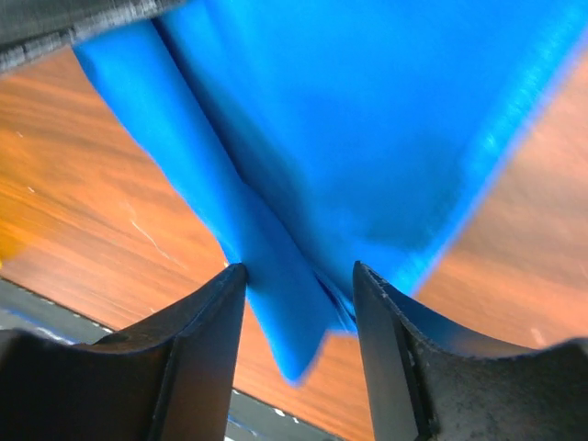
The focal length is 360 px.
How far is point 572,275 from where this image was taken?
144 millimetres

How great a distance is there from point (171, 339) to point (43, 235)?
0.273m

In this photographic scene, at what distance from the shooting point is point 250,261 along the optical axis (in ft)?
0.488

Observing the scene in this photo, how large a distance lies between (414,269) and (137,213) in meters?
0.164

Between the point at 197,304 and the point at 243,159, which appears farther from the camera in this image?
the point at 243,159

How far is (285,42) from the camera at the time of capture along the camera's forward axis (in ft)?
0.416

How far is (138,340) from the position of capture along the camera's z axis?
0.070 m

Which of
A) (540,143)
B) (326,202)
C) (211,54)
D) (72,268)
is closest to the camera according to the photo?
(540,143)

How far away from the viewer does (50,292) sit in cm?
34.4

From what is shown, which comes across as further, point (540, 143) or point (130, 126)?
point (130, 126)

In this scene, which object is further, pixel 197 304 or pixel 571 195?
pixel 571 195

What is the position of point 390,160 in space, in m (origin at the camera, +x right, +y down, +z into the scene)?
(0.034, -0.026, 0.140)

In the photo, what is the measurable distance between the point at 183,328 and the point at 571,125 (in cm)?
12.8

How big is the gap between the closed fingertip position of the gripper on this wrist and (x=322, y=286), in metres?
0.039

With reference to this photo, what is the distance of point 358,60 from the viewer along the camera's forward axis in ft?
0.400

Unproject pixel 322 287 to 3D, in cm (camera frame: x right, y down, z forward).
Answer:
(1.0, 3.1, 18.3)

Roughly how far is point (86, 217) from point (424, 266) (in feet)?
0.711

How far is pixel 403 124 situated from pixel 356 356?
0.512 ft

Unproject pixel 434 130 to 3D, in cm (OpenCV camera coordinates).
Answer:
(4.7, -3.4, 12.7)

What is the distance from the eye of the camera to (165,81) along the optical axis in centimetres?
13.3

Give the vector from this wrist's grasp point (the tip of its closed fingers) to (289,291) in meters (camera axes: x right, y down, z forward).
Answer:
(-0.004, 0.011, 0.011)

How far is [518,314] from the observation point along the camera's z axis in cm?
16.5

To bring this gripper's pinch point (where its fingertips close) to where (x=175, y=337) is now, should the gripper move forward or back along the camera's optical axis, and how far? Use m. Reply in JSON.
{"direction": "back", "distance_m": 0.076}

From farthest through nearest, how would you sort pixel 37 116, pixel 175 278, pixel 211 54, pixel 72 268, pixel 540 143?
pixel 72 268 → pixel 175 278 → pixel 37 116 → pixel 211 54 → pixel 540 143

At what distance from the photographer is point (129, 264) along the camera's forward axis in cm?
25.9

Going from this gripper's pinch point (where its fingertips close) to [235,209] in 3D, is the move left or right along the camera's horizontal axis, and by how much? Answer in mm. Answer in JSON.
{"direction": "left", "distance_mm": 25}

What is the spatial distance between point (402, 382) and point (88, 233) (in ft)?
0.820
